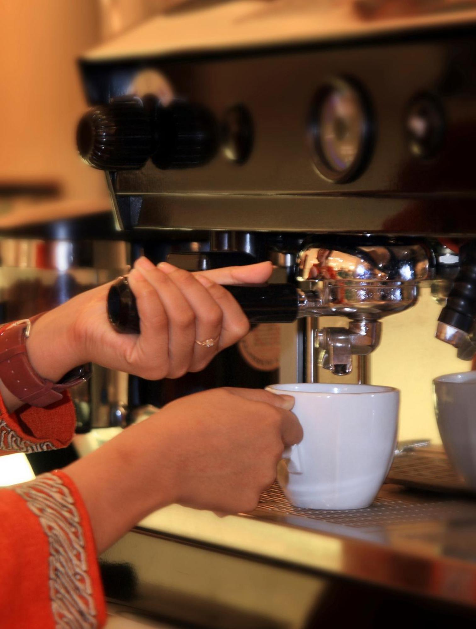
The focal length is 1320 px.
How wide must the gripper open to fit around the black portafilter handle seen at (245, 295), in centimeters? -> 2.9
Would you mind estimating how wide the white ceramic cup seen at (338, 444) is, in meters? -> 0.085
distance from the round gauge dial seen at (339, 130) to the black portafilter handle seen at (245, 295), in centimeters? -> 12.3
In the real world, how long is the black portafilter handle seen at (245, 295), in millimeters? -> 125
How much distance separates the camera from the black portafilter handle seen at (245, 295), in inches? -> 34.2
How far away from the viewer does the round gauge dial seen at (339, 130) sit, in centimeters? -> 85.8
